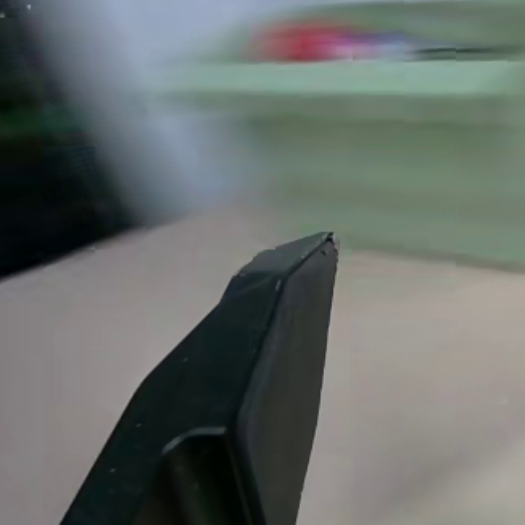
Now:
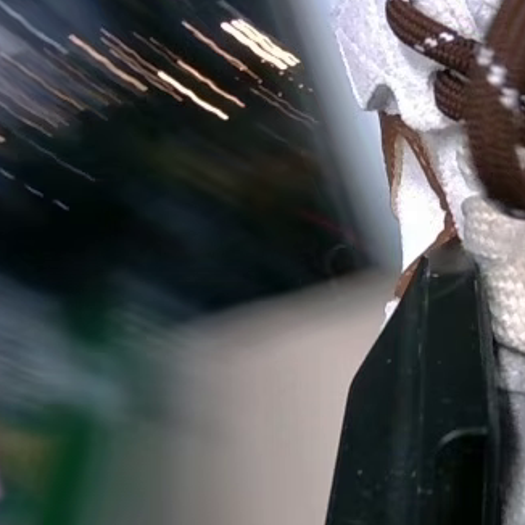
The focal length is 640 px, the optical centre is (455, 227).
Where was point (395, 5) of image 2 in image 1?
moved
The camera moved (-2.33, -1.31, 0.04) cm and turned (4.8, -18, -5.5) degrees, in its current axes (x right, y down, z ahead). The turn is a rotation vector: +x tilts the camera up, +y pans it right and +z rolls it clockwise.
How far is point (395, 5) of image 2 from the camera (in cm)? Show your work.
In image 1: it moved, so can't triangulate
Depth by eye ≈ 8.4 cm
